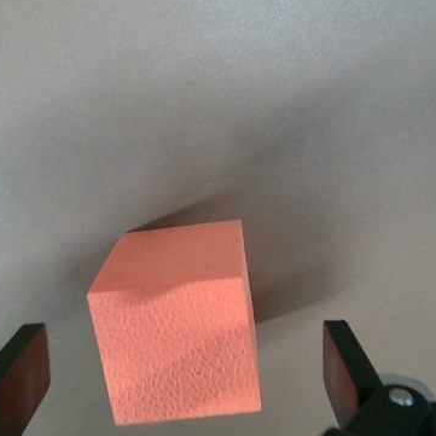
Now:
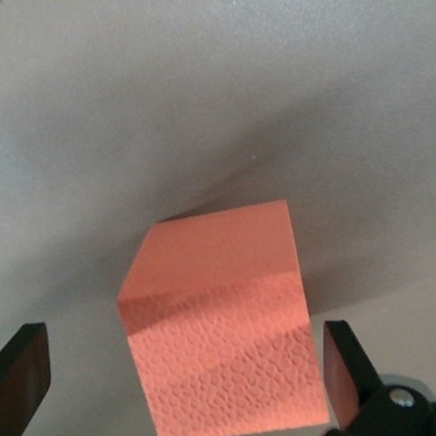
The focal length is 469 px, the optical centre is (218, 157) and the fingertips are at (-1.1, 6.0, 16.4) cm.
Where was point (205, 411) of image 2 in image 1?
[156, 395]
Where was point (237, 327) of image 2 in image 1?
[188, 323]
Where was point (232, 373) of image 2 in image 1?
[181, 363]
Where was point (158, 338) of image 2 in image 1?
[121, 329]
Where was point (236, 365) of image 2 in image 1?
[185, 356]
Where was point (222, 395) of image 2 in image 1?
[172, 382]
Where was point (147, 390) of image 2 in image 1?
[108, 374]
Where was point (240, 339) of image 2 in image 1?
[190, 333]
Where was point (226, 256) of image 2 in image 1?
[183, 263]
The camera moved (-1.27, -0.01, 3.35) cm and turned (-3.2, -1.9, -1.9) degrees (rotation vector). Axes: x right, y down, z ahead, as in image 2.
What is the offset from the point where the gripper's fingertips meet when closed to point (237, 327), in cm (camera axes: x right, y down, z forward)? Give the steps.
Match in image 1: (188, 323)
Lens distortion: small
Corrected for the turn = (188, 323) rotated by (3.2, 1.9, 1.9) degrees = (199, 293)
Disparity in x = 199 − 237 = -38 px
Pixels from centre = 199 − 218 = -19 px
Depth = (focal length × move right − pixels from centre × move ahead) ÷ disparity = (469 × (-1.27) − (-19) × 3.35) ÷ (-38) = (-595.63 − (-63.65)) ÷ (-38) = -531.98 ÷ (-38) = 14.0 cm
Right of the camera = (x − centre x) × depth ÷ focal length = (237 − 218) × 14.0 ÷ 469 = 0.6 cm
Down from the camera = (y − centre y) × depth ÷ focal length = (327 − 157) × 14.0 ÷ 469 = 5.1 cm
Offset = (right, down, depth) − fingertips = (0.6, 5.1, 14.0) − (-1.1, 6.0, 16.4) = (1.7, -0.9, -2.4) cm
Between the fingers? maybe
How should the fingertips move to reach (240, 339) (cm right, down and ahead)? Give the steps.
Match in image 1: (190, 333)
Lens distortion: small
Corrected for the turn = (190, 333) rotated by (3.2, 1.9, 1.9) degrees = (201, 303)
Disparity in x = 201 − 240 = -39 px
Pixels from centre = 201 − 218 = -17 px
Depth = (focal length × move right − pixels from centre × move ahead) ÷ disparity = (469 × (-1.27) − (-17) × 3.35) ÷ (-39) = (-595.63 − (-56.95)) ÷ (-39) = -538.68 ÷ (-39) = 13.8 cm
Right of the camera = (x − centre x) × depth ÷ focal length = (240 − 218) × 13.8 ÷ 469 = 0.6 cm
Down from the camera = (y − centre y) × depth ÷ focal length = (339 − 157) × 13.8 ÷ 469 = 5.4 cm
Offset = (right, down, depth) − fingertips = (0.6, 5.4, 13.8) − (-1.1, 6.0, 16.4) = (1.7, -0.6, -2.6) cm
Between the fingers? maybe
